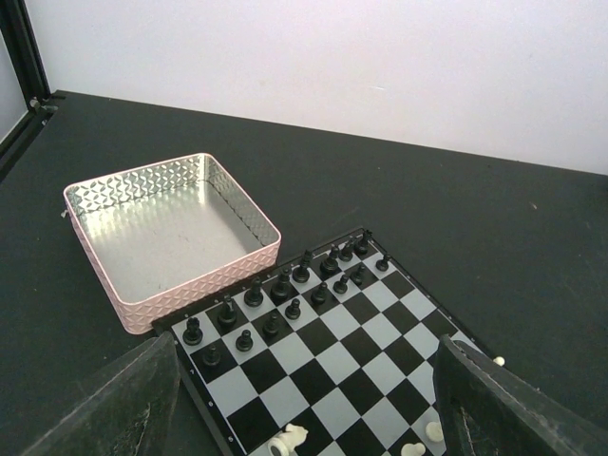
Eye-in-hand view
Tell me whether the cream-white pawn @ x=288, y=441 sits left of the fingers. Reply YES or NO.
YES

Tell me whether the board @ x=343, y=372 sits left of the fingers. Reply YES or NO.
NO

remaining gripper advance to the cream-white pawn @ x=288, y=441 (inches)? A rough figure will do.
4in

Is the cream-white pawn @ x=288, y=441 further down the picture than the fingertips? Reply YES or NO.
YES

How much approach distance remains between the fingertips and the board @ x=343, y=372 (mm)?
182mm

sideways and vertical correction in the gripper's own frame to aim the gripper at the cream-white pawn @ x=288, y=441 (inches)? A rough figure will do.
1in left, then 8in down

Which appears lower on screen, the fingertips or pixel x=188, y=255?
the fingertips

